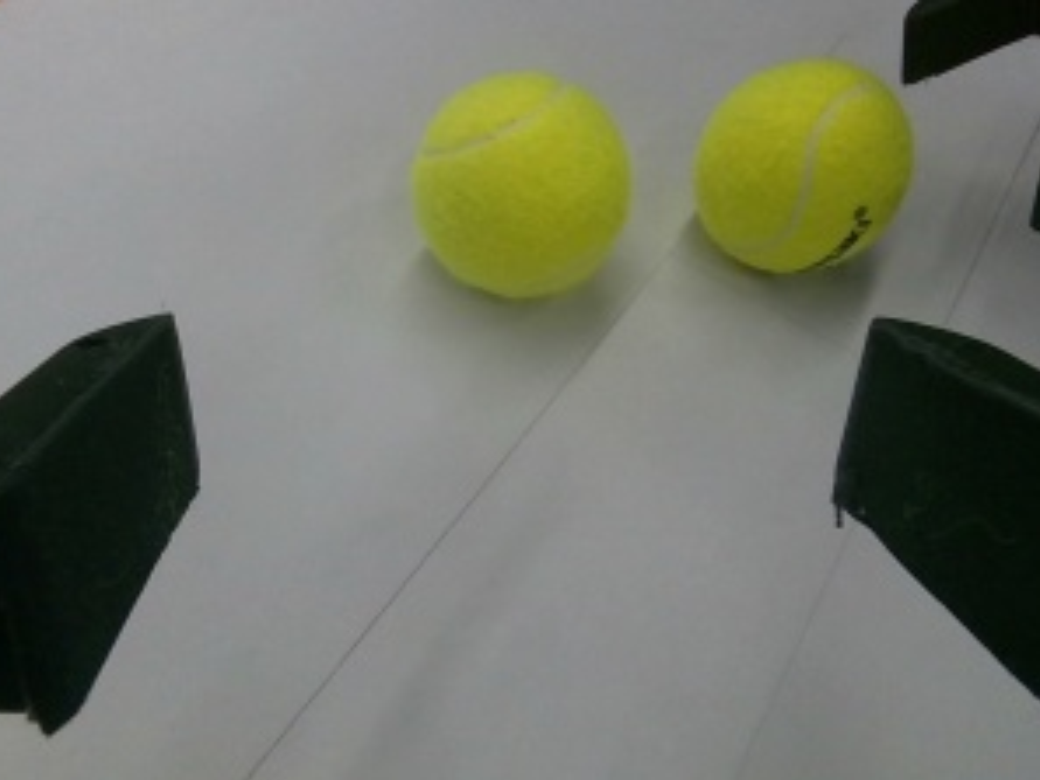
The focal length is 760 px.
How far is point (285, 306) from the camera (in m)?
0.246
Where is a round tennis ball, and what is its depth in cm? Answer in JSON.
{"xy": [807, 138], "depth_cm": 22.0}
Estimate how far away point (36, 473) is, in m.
0.065
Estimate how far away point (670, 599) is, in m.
0.202
